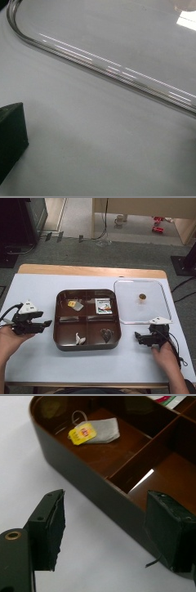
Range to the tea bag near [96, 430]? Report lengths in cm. 23.6 cm
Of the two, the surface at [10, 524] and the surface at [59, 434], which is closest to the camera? the surface at [10, 524]
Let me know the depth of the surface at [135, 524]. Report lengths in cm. 15.3 cm
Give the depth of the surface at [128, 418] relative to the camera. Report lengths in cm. 24.7 cm
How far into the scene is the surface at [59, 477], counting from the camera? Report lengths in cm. 21.2 cm
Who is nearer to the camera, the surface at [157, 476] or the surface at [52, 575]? the surface at [52, 575]
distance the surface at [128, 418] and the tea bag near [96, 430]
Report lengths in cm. 5.0 cm
